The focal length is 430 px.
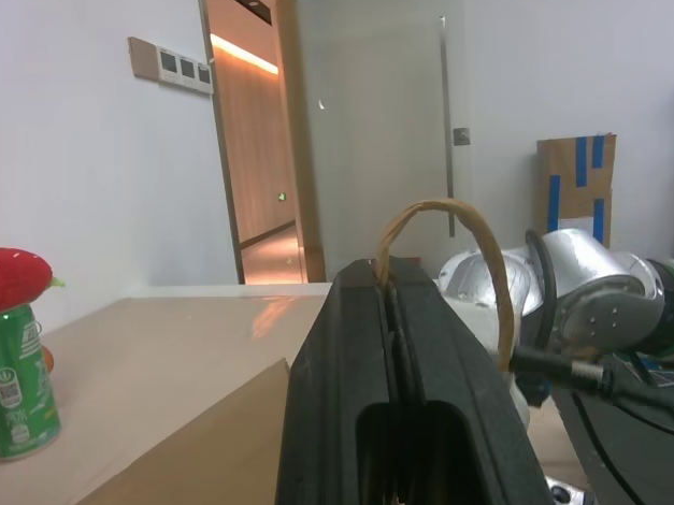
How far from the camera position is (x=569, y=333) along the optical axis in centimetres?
25.2

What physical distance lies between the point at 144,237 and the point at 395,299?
97.8cm

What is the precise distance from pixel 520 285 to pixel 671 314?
0.313 feet

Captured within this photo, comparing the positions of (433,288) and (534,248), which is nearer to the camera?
(433,288)

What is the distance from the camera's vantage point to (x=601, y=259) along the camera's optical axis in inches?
10.06

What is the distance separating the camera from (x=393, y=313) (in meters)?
0.07

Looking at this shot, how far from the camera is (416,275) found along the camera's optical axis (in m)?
0.08

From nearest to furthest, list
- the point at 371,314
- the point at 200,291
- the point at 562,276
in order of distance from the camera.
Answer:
the point at 371,314, the point at 562,276, the point at 200,291

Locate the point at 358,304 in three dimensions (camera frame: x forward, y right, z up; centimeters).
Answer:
(7.3, 0.4, -0.9)

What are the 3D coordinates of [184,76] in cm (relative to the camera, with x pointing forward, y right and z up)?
(113.9, -41.6, 48.0)

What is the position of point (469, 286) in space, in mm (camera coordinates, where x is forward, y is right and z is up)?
(242, 76, -19)

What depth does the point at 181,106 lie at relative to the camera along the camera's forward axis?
1.10m

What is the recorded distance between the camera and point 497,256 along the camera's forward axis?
90 millimetres

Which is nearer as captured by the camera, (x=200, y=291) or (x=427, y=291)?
(x=427, y=291)

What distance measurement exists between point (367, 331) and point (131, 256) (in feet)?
3.12

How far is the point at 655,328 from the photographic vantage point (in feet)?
0.84

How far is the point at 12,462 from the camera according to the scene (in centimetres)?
37.8

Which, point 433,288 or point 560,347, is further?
point 560,347

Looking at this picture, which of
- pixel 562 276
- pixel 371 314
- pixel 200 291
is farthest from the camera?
pixel 200 291

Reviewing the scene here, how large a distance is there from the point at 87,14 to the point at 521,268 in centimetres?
97.3

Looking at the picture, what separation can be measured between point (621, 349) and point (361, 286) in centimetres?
25.8

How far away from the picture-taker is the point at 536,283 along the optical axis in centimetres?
25.5
